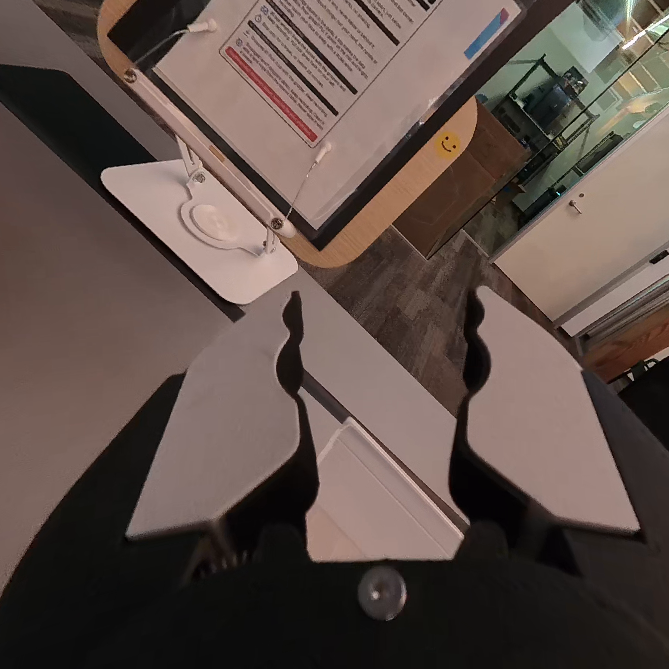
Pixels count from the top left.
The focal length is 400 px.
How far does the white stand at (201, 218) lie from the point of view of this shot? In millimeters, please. 538 mm.
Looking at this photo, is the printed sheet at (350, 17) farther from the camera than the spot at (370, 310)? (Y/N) N
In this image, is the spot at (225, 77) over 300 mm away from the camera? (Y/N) Y
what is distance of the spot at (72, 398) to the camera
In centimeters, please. Close to 35.0 cm.
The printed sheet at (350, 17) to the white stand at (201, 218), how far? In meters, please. Around 0.295 m, point to point.
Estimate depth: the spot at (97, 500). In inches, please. That's 2.9 in.
